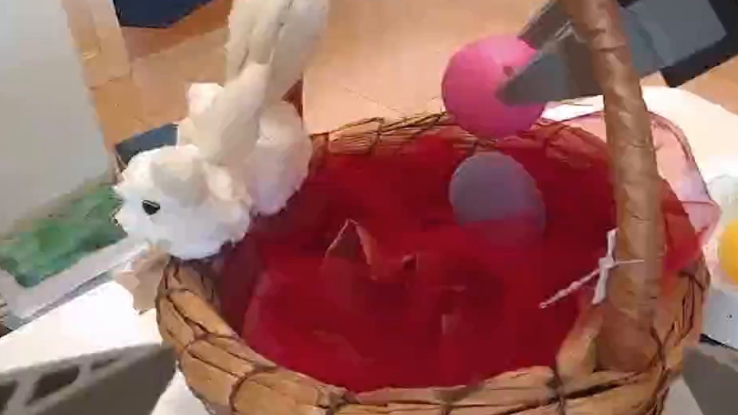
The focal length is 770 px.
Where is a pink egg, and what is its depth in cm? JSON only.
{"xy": [473, 73], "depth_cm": 29.4}
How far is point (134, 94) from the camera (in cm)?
276.3
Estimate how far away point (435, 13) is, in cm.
314.6
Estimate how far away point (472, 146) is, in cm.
41.9
